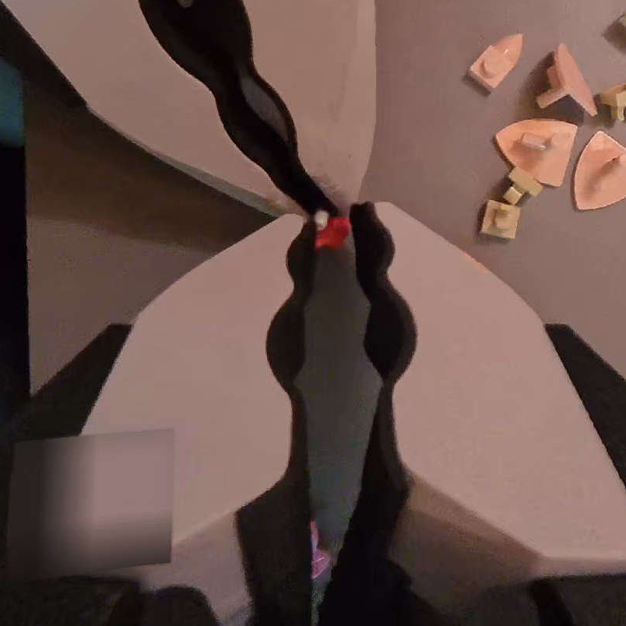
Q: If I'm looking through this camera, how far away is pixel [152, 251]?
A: 159 mm.
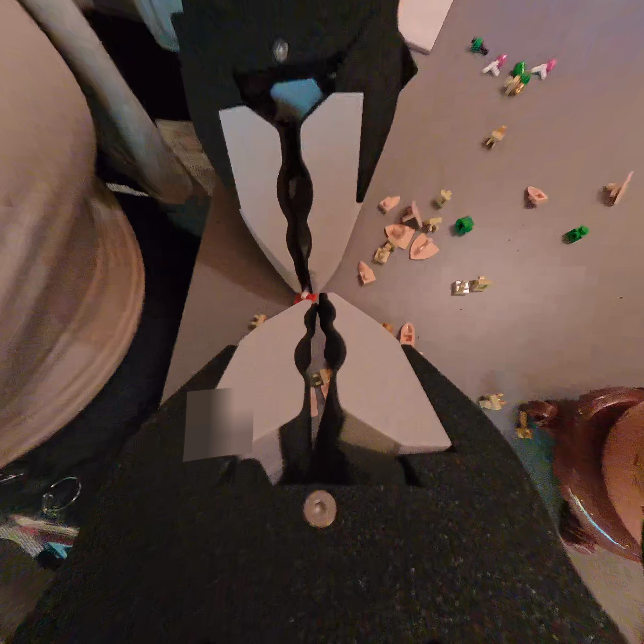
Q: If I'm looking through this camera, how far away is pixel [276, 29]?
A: 101 mm.
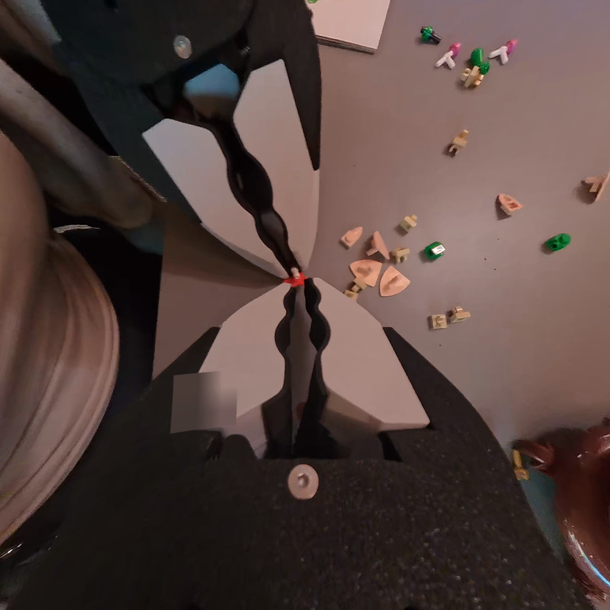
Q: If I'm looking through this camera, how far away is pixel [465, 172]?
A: 170 mm.
